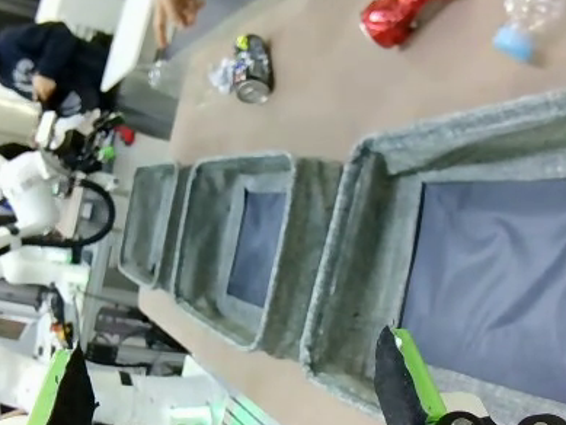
Q: Width across the dark can at pixel (252, 74), please. Reply in plain English.
A: Best guess: 60 millimeters.
Q: How far does the camera sit from the dark can at pixel (252, 74)? Reply in plain English.
A: Somewhere near 795 millimeters.
Q: Depth reading at the blue cap? Reply in plain English.
A: The blue cap sits about 349 millimeters away.
